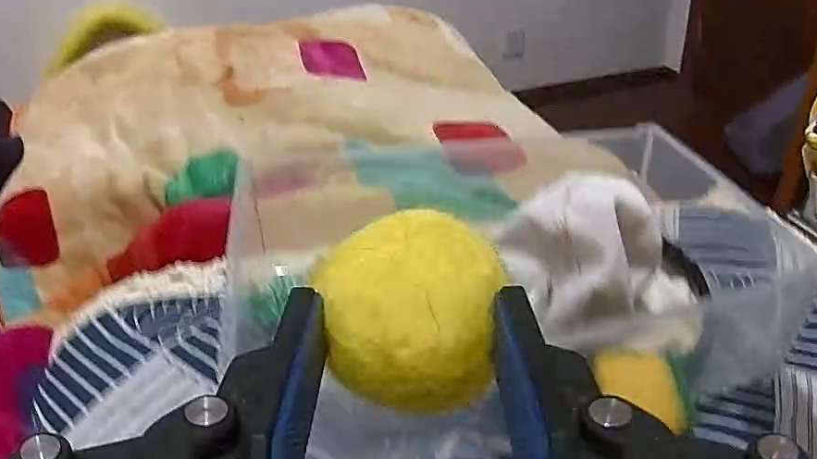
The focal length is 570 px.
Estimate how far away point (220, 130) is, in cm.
62.0
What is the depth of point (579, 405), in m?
0.078
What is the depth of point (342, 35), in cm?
81.4
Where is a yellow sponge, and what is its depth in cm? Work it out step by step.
Position in the image: (407, 291)
Edges: (392, 214), (437, 411)
Size in pixels = sqrt((437 - 392)^2 + (411 - 214)^2) = 202 px
True size: about 4.6 cm
Distance from the camera = focal length * true size / size in pixels = 570 * 4.6 / 202 = 13.0 cm
